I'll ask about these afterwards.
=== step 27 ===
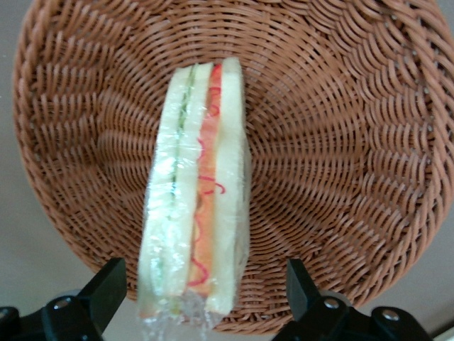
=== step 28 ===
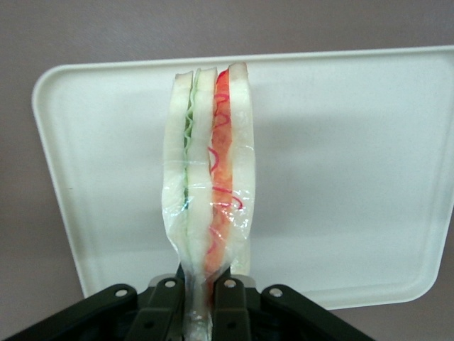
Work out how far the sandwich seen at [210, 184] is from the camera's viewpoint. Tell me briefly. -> Close to 130 mm.
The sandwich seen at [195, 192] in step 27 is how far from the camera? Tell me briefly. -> The sandwich seen at [195, 192] in step 27 sits about 143 mm away.
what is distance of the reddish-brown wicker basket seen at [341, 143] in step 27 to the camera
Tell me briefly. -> The depth is 203 mm.
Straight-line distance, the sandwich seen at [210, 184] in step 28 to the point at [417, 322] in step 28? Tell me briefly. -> 359 mm or so.
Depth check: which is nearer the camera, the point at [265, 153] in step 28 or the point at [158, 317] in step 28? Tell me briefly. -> The closer one is the point at [158, 317] in step 28.
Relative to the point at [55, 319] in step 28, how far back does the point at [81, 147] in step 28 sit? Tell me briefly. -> Something like 147 mm.
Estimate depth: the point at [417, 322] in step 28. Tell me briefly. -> I'd estimate 333 mm.
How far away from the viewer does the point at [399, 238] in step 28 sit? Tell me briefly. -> Depth: 293 mm.
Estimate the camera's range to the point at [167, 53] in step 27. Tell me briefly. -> Looks like 199 mm.
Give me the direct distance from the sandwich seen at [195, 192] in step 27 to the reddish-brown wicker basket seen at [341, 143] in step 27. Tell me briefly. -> Straight line: 122 mm.
